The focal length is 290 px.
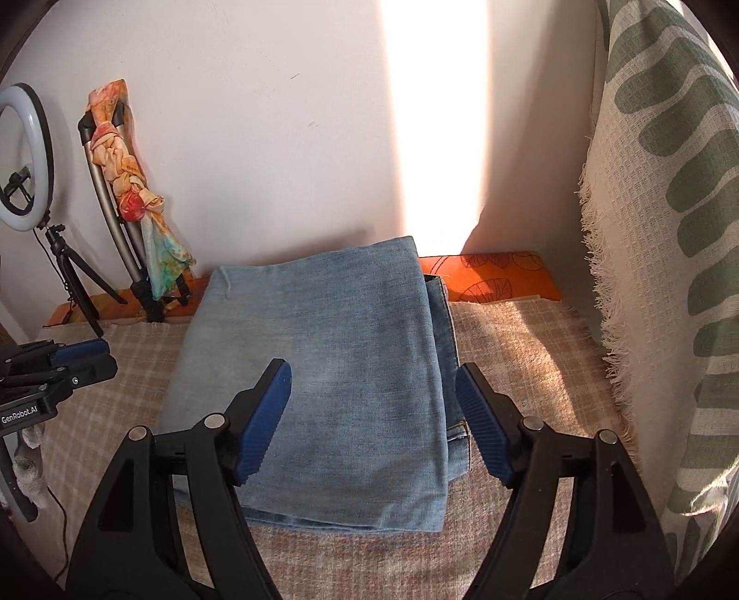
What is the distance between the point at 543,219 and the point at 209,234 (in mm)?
444

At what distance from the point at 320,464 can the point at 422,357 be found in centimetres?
10.1

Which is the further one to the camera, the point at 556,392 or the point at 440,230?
the point at 440,230

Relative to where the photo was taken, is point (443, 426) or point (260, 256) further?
point (260, 256)

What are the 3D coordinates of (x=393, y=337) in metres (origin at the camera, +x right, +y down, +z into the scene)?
(0.017, 0.034, 0.212)

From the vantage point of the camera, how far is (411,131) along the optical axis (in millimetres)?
254

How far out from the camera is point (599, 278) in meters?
0.208

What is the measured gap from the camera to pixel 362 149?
268 millimetres

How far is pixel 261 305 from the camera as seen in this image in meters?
0.267

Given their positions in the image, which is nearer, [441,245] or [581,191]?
[581,191]

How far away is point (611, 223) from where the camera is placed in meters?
0.182

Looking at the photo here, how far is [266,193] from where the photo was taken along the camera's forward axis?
298mm

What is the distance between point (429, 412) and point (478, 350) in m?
0.107

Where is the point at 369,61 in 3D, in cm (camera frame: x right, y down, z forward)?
(-0.1, -21.5, 20.1)

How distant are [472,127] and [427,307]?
19.5 cm

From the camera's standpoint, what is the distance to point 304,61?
7.81 inches

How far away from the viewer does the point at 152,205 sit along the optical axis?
23.8 cm

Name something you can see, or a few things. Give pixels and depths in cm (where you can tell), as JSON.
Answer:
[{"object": "tripod", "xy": [64, 255]}, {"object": "orange patterned cloth", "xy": [494, 277], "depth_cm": 32.9}, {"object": "pants", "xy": [333, 360], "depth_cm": 21.3}]
